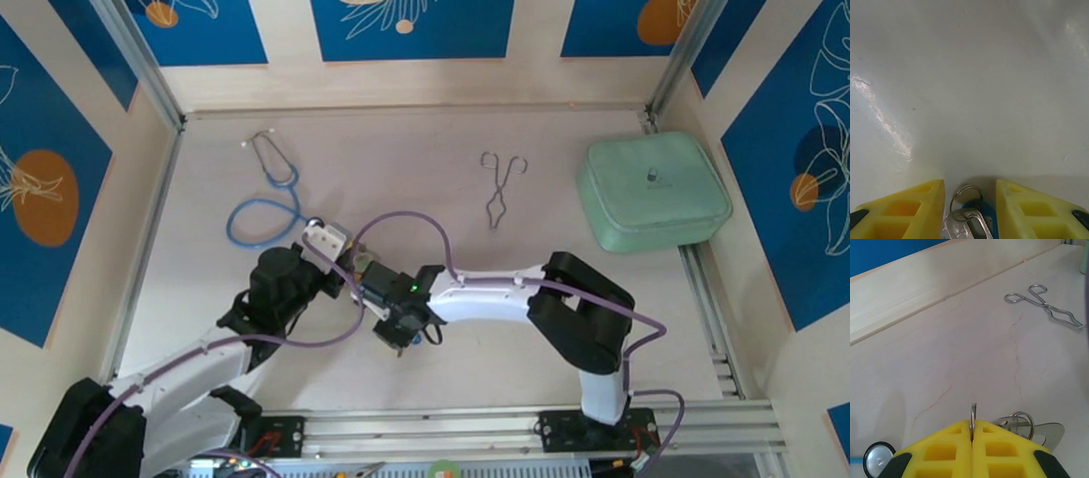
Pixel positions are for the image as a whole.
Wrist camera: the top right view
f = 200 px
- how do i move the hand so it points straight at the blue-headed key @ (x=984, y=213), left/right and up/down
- Move the gripper 0.7 cm to the right and 1.3 cm down.
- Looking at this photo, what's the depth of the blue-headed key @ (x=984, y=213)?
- Estimated at 9.6 cm.
